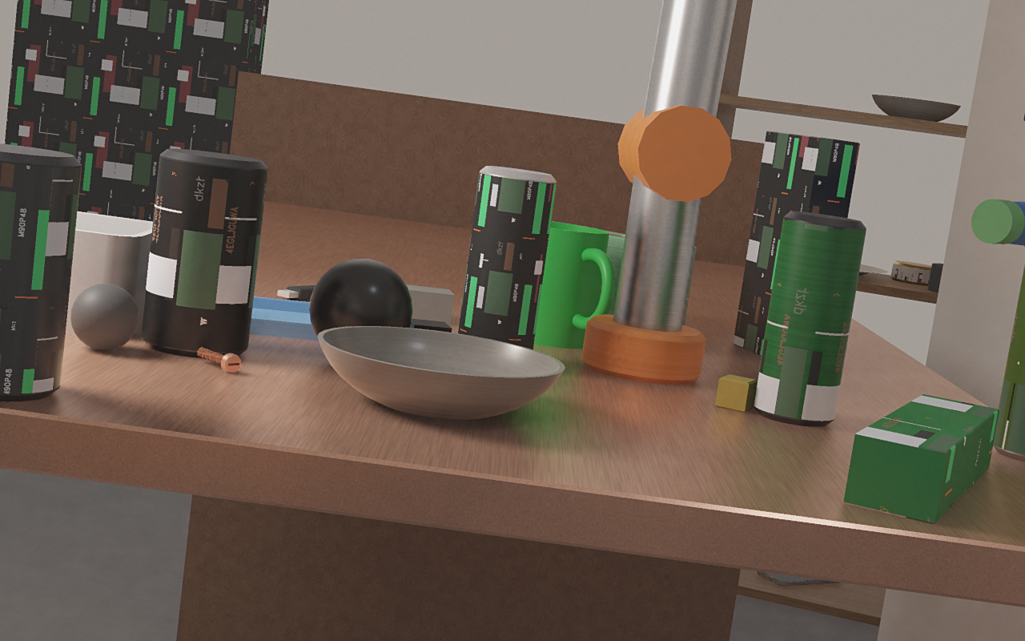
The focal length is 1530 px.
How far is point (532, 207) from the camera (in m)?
1.020
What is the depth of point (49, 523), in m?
2.701
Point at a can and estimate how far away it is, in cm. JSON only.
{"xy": [809, 318], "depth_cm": 96.7}
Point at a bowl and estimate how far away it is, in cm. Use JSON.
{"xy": [441, 356], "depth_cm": 93.9}
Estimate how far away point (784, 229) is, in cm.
98.1
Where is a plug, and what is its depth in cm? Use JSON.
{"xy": [297, 292], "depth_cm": 121.9}
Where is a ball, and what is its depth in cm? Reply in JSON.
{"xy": [360, 297], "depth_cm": 95.7}
